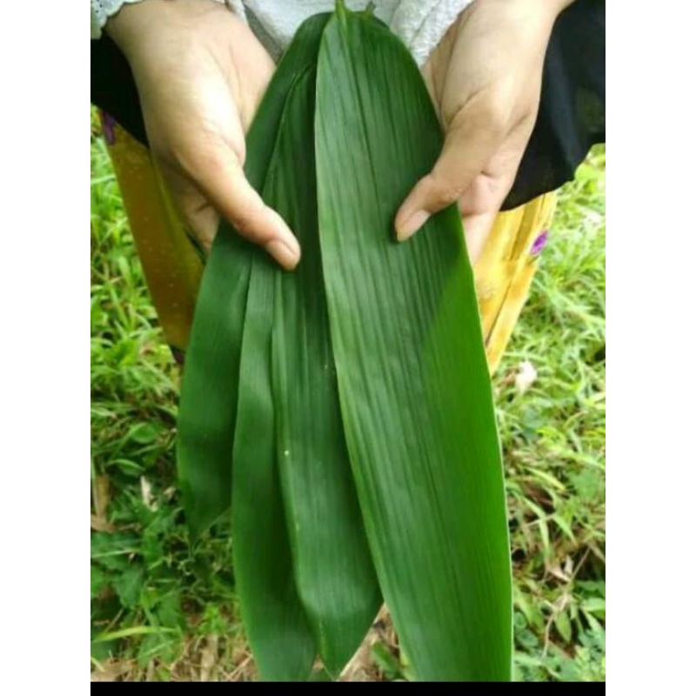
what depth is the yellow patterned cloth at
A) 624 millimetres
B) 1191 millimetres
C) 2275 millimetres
B
